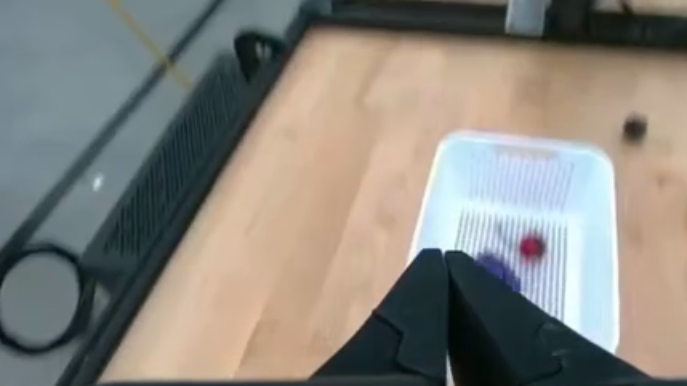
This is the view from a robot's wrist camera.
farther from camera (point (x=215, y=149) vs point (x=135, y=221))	Point (x=135, y=221).
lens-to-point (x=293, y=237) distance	522 mm.
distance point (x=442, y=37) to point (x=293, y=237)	367 mm.
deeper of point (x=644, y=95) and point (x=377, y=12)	Point (x=377, y=12).
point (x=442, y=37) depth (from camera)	704 mm.
